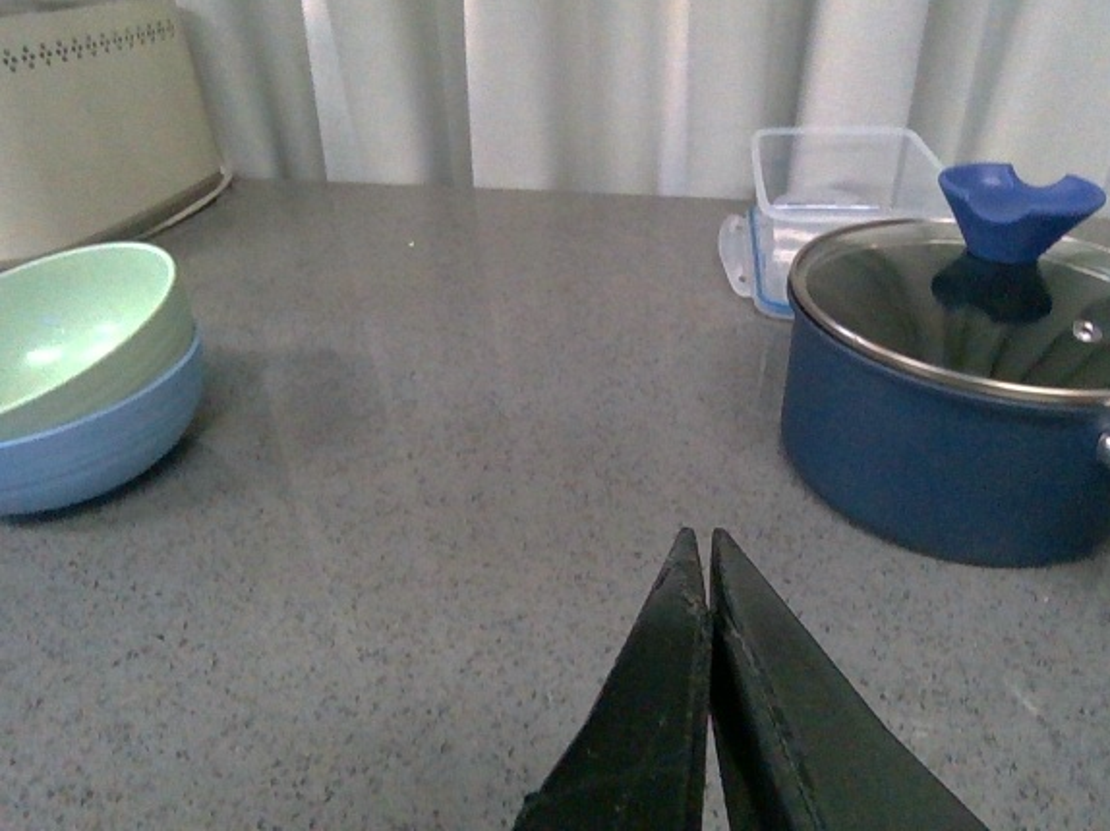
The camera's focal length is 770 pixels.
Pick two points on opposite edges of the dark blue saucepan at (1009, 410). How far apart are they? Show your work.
True span: about 17.0 cm
Edge pixels: (1009, 167), (1009, 565)
Span in the image = 565 - 167 = 398 px
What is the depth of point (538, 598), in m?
0.303
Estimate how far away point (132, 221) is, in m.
0.630
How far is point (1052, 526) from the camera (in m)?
0.302
